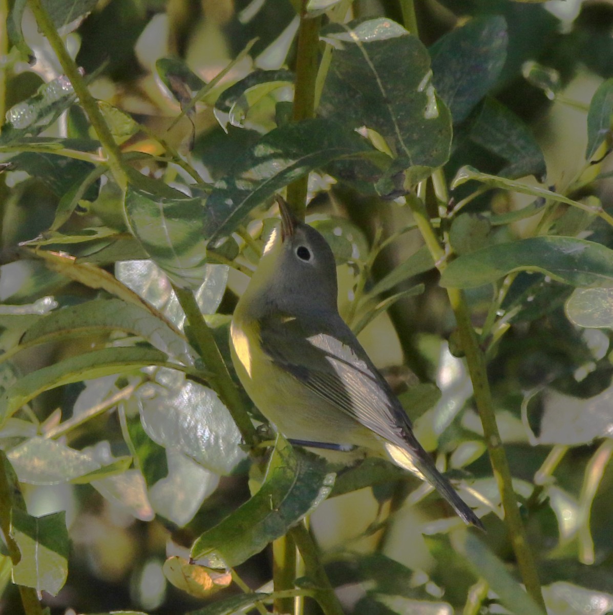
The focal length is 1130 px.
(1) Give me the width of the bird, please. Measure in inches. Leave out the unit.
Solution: 1.6
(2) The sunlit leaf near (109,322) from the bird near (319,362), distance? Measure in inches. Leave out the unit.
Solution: 3.9
